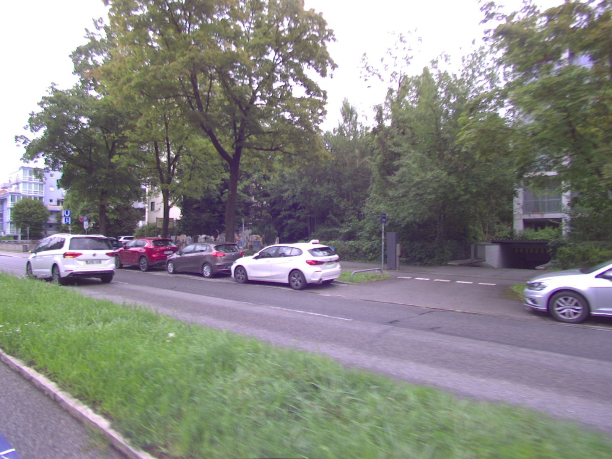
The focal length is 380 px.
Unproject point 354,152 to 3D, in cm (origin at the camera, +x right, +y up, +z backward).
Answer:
(383, 601, -3116)

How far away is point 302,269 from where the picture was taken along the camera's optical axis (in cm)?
1202

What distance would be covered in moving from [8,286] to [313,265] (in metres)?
8.11

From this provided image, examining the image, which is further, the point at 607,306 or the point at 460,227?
the point at 460,227

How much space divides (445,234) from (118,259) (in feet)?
49.9

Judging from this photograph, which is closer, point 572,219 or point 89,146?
point 572,219

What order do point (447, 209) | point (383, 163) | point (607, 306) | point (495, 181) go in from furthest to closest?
point (383, 163) → point (447, 209) → point (495, 181) → point (607, 306)

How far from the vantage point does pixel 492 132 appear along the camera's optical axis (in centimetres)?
1109

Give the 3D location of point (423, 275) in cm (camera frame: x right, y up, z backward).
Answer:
(444, -170, -1490)

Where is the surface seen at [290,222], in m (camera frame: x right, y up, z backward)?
(-1.44, 0.61, -35.26)

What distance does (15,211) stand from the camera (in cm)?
7281

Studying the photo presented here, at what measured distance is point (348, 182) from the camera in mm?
33622

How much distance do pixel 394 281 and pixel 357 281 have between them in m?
1.38

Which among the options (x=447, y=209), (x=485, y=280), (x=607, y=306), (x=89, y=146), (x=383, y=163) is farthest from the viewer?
(x=89, y=146)

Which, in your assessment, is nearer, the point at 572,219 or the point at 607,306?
the point at 607,306

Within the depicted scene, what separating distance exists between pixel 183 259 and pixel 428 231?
13.0 metres

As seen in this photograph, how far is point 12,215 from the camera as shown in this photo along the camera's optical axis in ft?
240

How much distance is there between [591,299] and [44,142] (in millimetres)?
27817

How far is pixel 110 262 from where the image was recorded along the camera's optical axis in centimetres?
1118

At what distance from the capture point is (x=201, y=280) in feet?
48.1

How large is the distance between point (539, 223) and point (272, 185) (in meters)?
24.6

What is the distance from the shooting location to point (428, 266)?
19.3m

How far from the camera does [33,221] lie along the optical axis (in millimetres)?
73955
